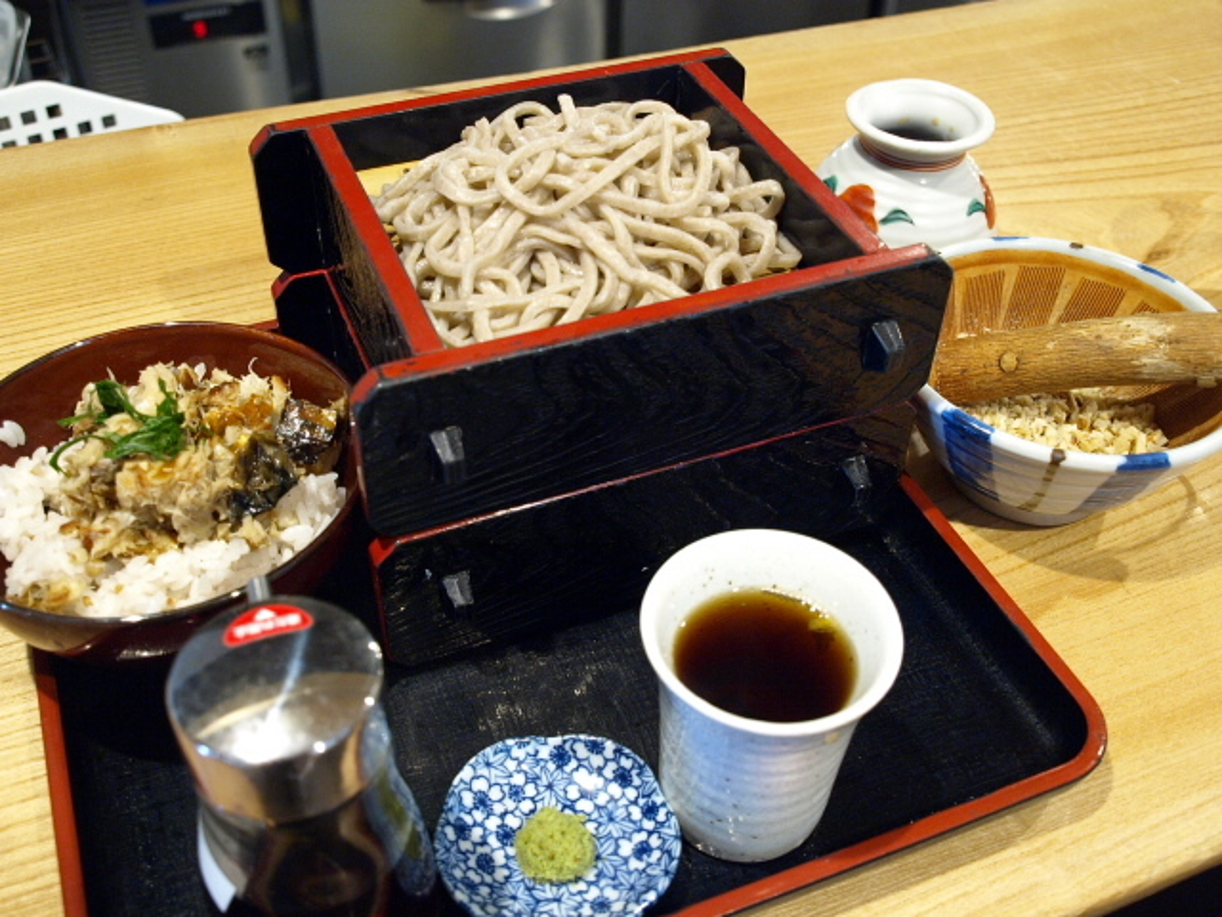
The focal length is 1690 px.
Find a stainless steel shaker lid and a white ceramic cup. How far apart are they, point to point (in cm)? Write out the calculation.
Stainless steel shaker lid: pixel (279, 707), depth ≈ 41.0 cm
White ceramic cup: pixel (736, 751), depth ≈ 46.6 cm
Gap in the image plane ≈ 11.7 cm
Depth gap = 46.6 - 41.0 = 5.6 cm
Distance = √(gap in the image plane² + depth gap²) = √(11.7² + 5.6²) = 13.0 cm
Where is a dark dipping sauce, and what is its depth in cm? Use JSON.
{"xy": [766, 656], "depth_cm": 50.8}
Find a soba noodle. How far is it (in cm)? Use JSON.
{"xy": [577, 218], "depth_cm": 56.9}
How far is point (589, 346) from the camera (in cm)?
49.1
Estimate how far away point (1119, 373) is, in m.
0.575
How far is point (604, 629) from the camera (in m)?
0.566
